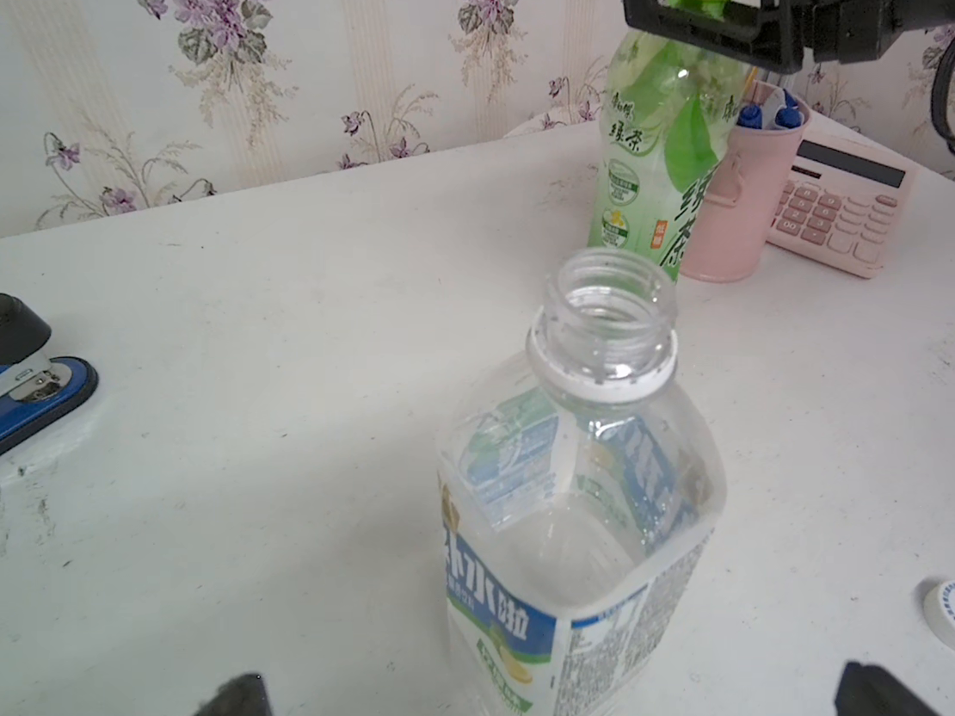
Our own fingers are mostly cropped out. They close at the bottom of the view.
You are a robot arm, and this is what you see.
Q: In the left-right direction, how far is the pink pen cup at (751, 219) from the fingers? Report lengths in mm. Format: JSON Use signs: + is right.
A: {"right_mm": 138}
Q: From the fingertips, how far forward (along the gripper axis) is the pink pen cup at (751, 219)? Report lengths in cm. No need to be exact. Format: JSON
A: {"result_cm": 36}
